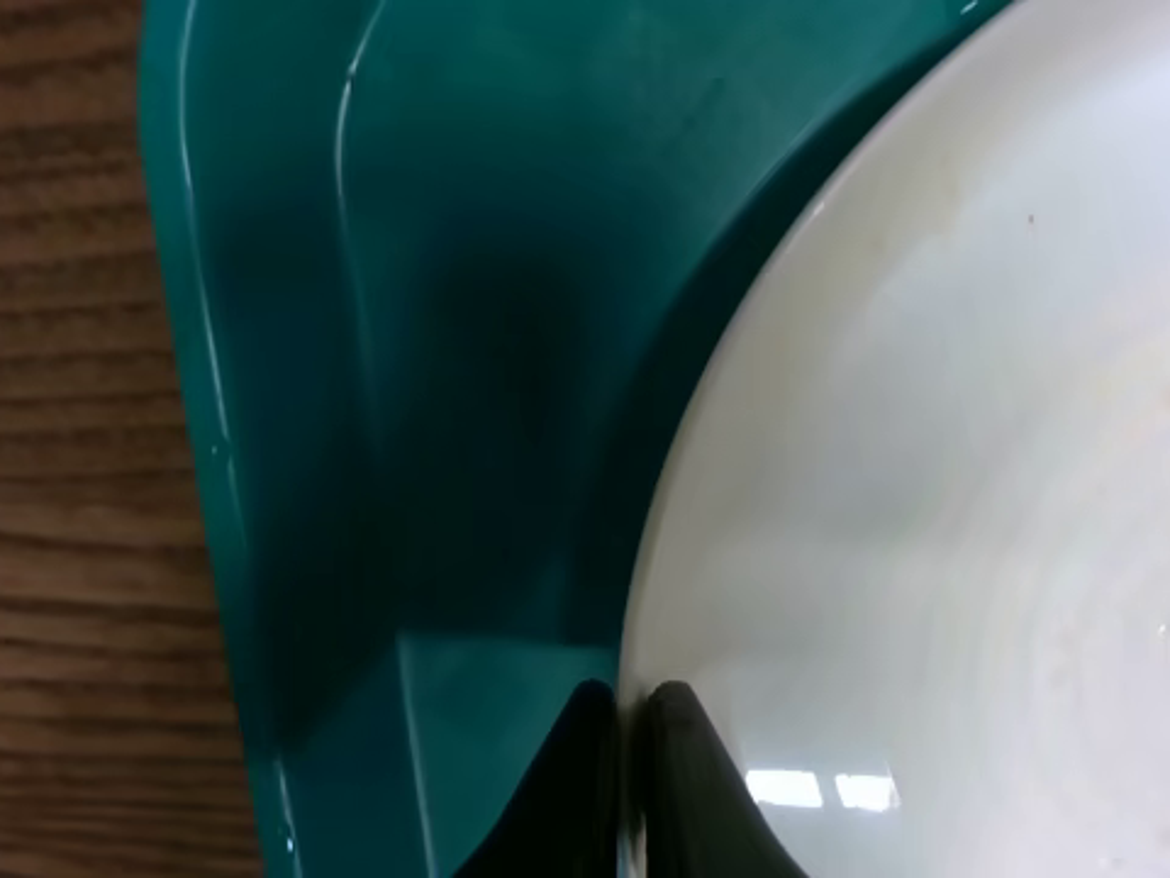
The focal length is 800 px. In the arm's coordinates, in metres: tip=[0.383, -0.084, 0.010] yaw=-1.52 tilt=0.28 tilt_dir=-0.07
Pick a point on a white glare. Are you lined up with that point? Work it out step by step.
White glare: at (778, 788)
Going straight down, the gripper lands at: (620, 664)
Error right in the picture ≈ 0.019 m
Error up in the picture ≈ -0.012 m
Picture right, in the arm's axes = (cos(yaw), sin(yaw)) = (cos(-1.52), sin(-1.52)) = (0.051, -0.999)
Picture up, in the arm's axes = (-sin(yaw), cos(yaw)) = (0.999, 0.051)
Move = error right · picture right + error up · picture up = 0.019 · (0.051, -0.999) + (-0.012) · (0.999, 0.051) = (-0.011, -0.020) m
Goal = tip + move = (0.383, -0.084) + (-0.011, -0.020) = (0.372, -0.104) m
Distance to move = √((-0.011)² + (-0.020)²) = 0.023 m
Lined up (within 0.02 m)? 0.023 ≥ 0.02, so no
